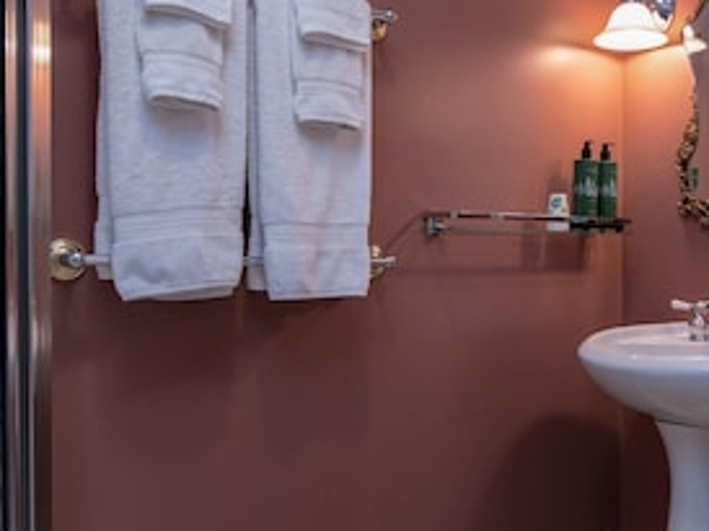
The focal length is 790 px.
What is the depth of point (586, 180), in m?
2.04
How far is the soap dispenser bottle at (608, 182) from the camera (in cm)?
207.4
